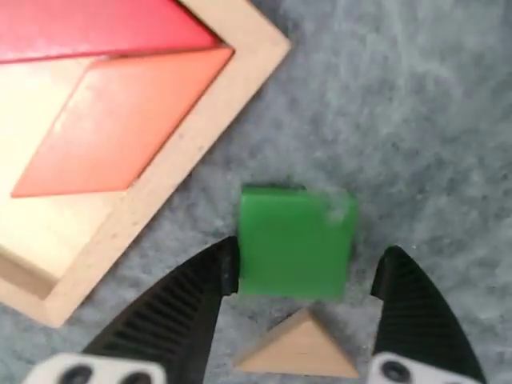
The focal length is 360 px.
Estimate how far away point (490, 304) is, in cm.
13.3
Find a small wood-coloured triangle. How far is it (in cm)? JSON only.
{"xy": [297, 348], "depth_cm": 13.1}
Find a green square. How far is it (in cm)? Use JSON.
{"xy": [295, 242], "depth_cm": 11.4}
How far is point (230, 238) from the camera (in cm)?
11.9
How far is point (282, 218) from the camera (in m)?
0.11
